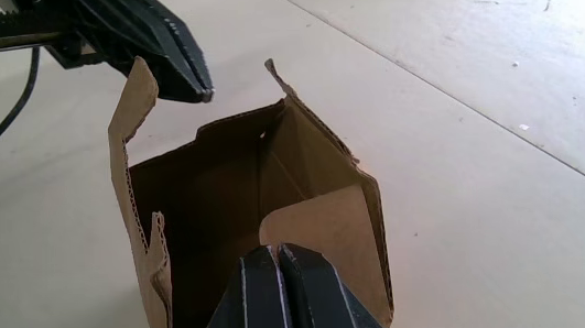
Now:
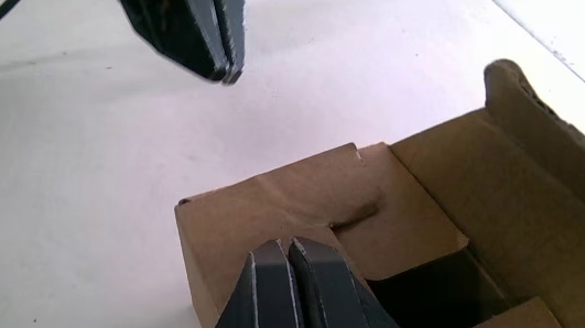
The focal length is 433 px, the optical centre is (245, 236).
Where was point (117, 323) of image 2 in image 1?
out of view
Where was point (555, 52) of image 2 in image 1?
[397, 64]
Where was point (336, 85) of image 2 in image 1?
hidden
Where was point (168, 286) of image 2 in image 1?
[107, 296]
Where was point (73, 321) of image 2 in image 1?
out of view
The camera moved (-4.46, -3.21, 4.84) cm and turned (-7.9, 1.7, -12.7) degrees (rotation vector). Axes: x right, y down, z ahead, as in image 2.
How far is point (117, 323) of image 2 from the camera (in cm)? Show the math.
Same point in image 1: out of view, so can't triangulate
Depth: about 14.3 cm
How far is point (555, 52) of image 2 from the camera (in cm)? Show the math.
Same point in image 1: (397, 64)
Lens distortion: too large to triangulate
Depth: about 22.9 cm
